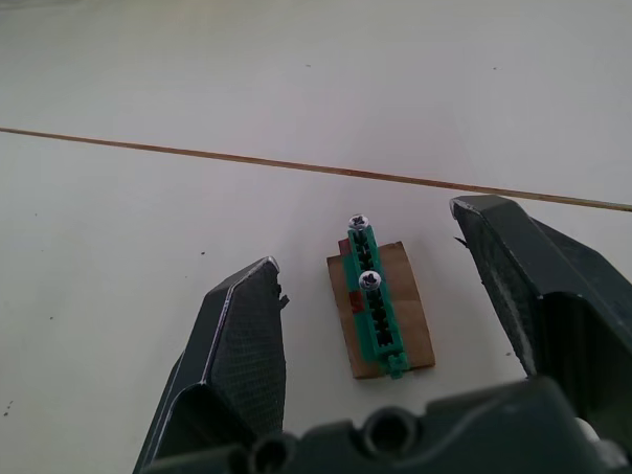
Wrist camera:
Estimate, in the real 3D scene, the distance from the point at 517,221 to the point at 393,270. 5.5 centimetres
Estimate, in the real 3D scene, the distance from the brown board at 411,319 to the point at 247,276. 5.2 centimetres
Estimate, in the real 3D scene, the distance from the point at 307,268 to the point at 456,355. 5.2 centimetres
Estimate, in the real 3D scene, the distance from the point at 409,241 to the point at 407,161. 3.7 centimetres
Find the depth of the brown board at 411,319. 11.7 centimetres
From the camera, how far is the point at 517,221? 7.4 centimetres
